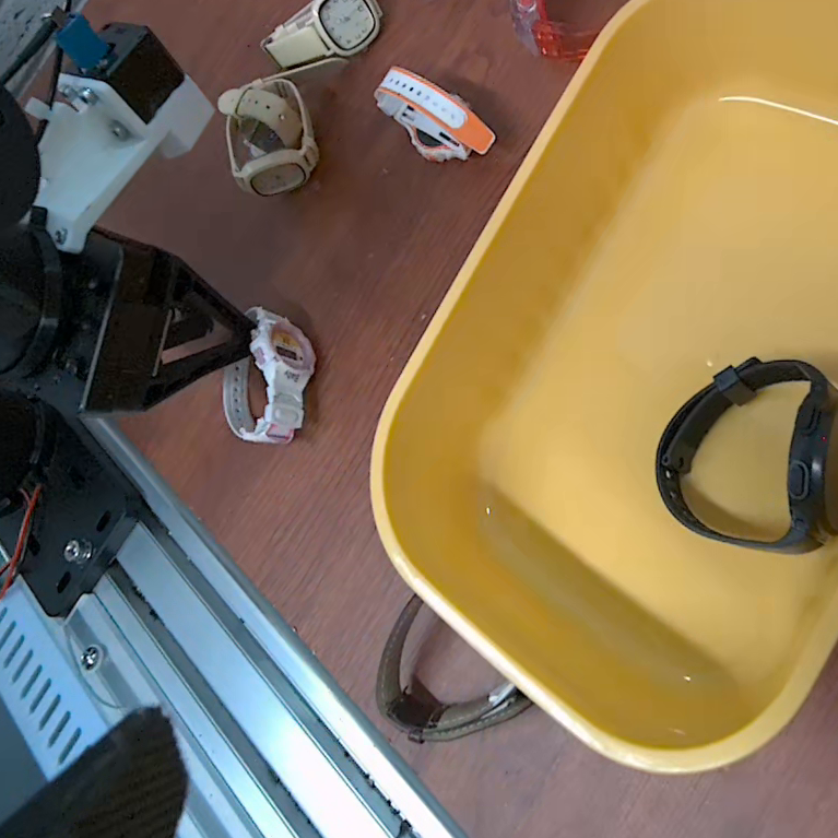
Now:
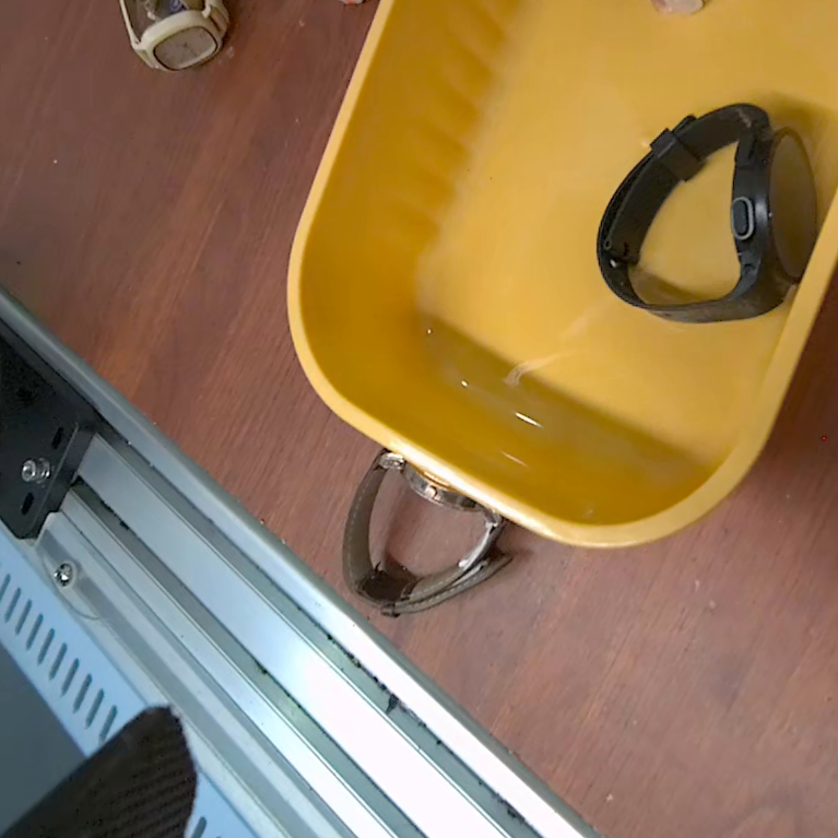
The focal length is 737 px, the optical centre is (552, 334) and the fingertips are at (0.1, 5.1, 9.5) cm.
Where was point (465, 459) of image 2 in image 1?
[510, 639]
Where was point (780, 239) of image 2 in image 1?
[829, 495]
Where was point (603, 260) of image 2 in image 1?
[660, 472]
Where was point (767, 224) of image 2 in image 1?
[820, 482]
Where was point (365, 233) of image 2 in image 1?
[446, 397]
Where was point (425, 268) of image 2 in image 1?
[490, 435]
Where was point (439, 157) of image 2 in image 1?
[521, 336]
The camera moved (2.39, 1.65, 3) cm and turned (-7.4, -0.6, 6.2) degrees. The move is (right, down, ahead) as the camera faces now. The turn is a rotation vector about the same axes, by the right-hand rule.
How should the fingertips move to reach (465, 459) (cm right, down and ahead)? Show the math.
In image 1: (510, 639)
Lens distortion: small
Corrected for the turn = (510, 639) rotated by (7.4, 0.6, -6.2) degrees = (546, 535)
Disparity in x = 546 - 465 = 81 px
Pixels from centre = 546 - 552 = -6 px
Depth = (focal length * move right - pixels from centre * move ahead) / disparity = (737 * 2.39 - (-6) * 3) / 81 = (1761.43 - (-18)) / 81 = 1779.43 / 81 = 22.0 cm
Right of the camera ~ -2.6 cm
Down from the camera ~ 3.5 cm
From the fingertips = (right, down, depth) - fingertips = (-2.6, 3.5, 22.0) - (0.1, 5.1, 9.5) = (-2.7, -1.6, 12.5) cm
Would closing now pinch that exact spot? no
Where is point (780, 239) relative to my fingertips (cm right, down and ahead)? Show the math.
In image 1: (829, 495)
Lens distortion: small, but non-square pixels can throw off triangulation
Depth ~ 21.6 cm
Right of the camera ~ 6.7 cm
Down from the camera ~ -2.6 cm
From the fingertips = (right, down, depth) - fingertips = (6.7, -2.6, 21.6) - (0.1, 5.1, 9.5) = (6.6, -7.7, 12.1) cm
Would closing now pinch that exact spot? no
